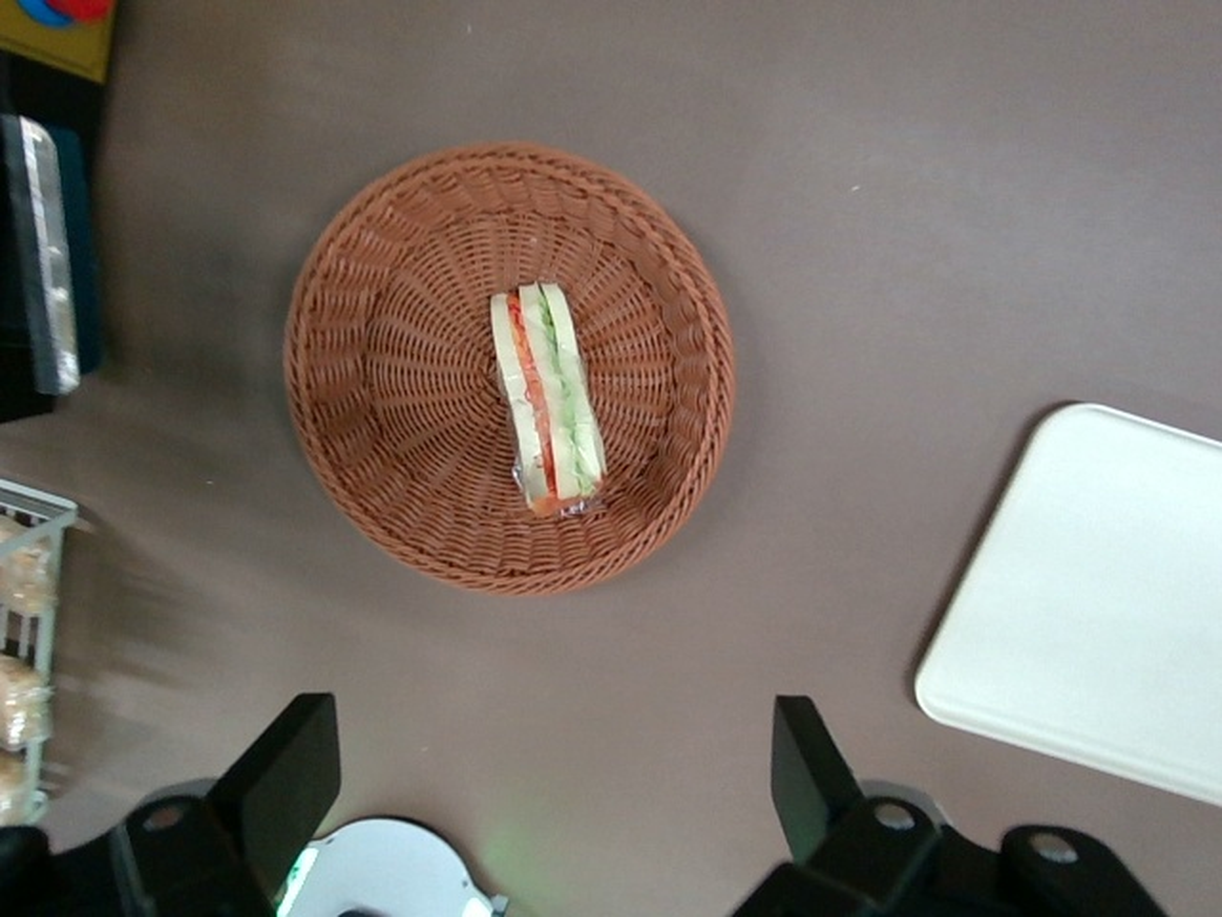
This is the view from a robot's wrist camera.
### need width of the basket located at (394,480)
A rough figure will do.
29 centimetres

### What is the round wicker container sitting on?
a grey-brown surface

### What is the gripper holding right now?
nothing

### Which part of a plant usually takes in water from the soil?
the roots

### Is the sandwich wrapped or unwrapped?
wrapped in clear plastic

